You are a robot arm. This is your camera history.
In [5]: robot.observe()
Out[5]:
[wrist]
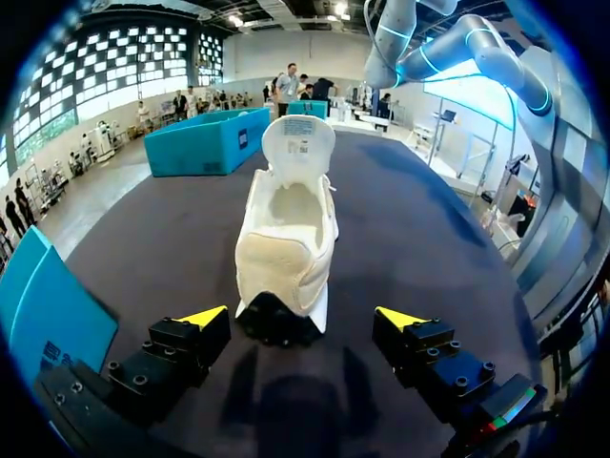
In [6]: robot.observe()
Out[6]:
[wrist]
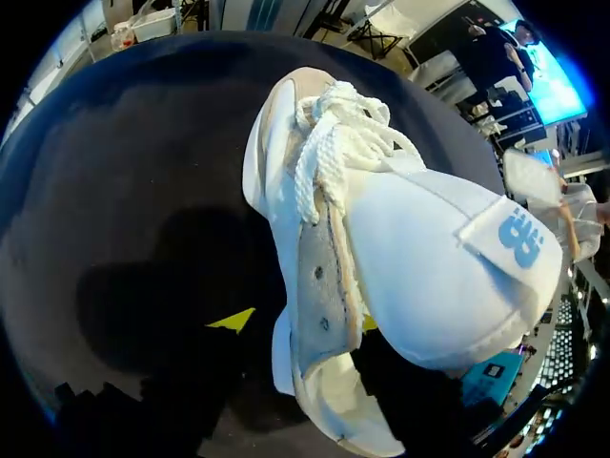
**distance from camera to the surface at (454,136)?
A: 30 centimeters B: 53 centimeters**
A: 30 centimeters

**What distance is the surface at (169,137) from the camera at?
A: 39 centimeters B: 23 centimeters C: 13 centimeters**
C: 13 centimeters

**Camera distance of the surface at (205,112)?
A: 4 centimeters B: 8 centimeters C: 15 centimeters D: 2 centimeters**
C: 15 centimeters

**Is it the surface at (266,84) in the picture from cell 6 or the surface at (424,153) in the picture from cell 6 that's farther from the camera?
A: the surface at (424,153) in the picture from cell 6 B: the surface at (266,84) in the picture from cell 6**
A: the surface at (424,153) in the picture from cell 6

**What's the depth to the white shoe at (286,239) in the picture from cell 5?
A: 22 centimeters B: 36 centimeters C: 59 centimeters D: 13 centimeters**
D: 13 centimeters

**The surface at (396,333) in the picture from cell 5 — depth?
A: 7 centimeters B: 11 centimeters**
A: 7 centimeters

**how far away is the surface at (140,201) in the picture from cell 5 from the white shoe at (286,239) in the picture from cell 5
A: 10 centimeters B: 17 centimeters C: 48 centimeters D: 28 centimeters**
C: 48 centimeters

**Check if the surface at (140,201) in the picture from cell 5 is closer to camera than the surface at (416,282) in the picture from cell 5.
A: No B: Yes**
A: No

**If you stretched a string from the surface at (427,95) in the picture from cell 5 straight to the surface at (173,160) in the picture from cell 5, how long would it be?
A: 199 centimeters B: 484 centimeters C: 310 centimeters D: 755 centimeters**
B: 484 centimeters

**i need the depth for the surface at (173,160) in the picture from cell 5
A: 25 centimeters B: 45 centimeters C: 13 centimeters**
B: 45 centimeters

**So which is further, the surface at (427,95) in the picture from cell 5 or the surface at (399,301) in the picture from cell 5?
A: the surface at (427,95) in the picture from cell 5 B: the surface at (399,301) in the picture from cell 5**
A: the surface at (427,95) in the picture from cell 5

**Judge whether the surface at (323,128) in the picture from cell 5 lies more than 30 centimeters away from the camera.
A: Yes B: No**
B: No

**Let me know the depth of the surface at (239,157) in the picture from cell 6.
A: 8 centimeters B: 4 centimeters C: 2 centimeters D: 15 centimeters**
D: 15 centimeters

